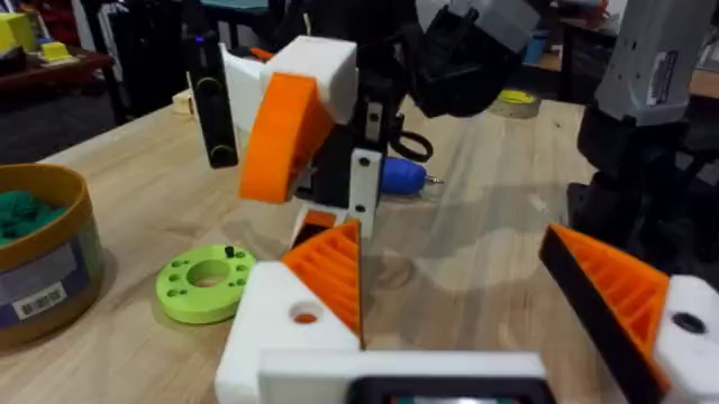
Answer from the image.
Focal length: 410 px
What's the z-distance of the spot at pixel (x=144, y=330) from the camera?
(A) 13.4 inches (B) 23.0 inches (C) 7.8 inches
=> A
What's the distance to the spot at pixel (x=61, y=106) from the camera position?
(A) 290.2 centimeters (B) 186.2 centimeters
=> A
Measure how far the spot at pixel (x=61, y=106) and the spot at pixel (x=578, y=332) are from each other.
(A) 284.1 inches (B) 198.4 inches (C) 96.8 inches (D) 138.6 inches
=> D
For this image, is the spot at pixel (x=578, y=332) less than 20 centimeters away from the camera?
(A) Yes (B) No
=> B
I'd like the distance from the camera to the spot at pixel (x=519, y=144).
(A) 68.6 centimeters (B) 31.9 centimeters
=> A
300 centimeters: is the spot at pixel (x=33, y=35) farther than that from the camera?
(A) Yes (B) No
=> B
